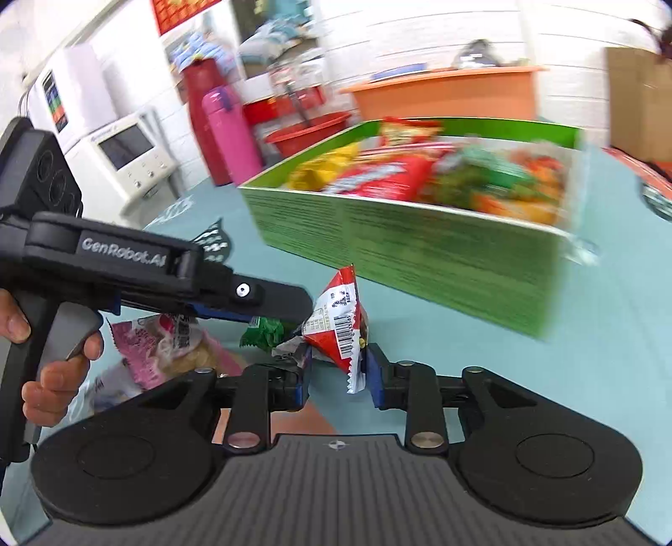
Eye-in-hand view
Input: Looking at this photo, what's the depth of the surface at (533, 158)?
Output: 171 millimeters
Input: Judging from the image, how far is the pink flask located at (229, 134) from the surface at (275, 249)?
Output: 314 millimeters
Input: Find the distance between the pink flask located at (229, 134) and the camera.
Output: 491 millimeters
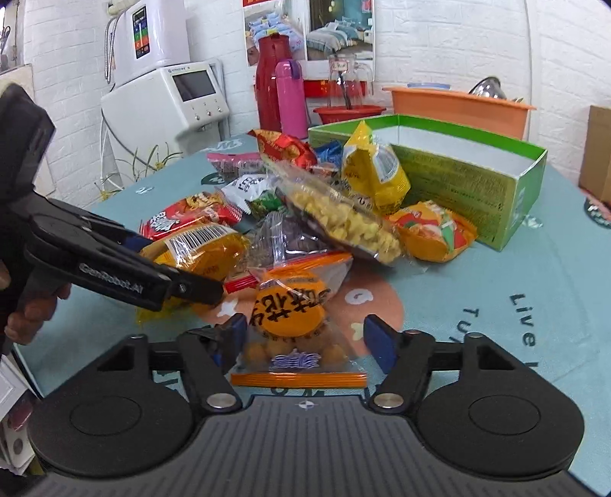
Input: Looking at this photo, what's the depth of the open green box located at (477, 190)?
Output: 204 millimeters
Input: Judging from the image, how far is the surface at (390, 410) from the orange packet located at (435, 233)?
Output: 163 millimeters
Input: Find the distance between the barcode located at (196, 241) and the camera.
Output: 190 millimeters
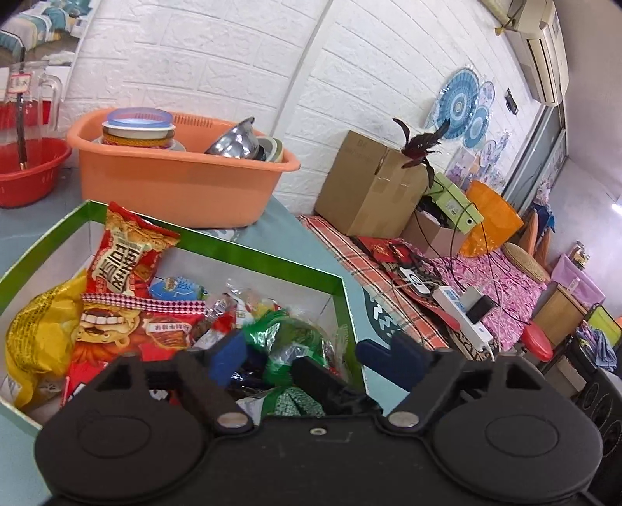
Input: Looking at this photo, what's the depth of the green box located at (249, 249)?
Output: 257 millimeters
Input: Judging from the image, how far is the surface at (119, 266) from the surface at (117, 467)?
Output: 214 millimeters
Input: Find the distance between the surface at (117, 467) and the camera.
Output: 37 millimeters
